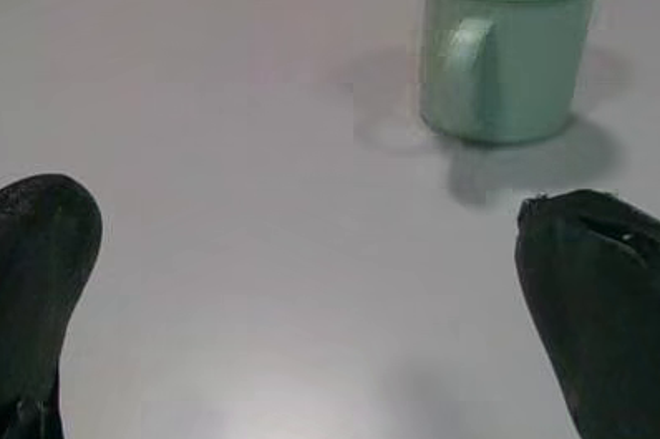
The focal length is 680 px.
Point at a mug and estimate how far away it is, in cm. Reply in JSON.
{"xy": [504, 40], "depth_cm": 31.1}
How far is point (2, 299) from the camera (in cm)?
7.0
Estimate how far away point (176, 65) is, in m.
0.446
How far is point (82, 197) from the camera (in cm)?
9.7
